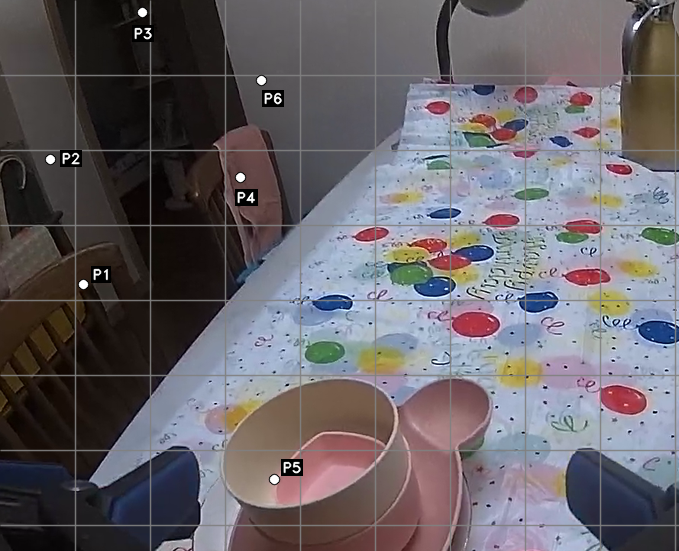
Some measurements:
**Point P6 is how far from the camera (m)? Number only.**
1.51

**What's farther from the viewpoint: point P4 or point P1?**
point P4

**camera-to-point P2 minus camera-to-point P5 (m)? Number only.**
1.72

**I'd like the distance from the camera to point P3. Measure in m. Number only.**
3.07

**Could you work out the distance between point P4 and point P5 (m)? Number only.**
1.18

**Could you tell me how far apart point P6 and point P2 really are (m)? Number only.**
1.11

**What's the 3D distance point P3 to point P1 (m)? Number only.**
2.70

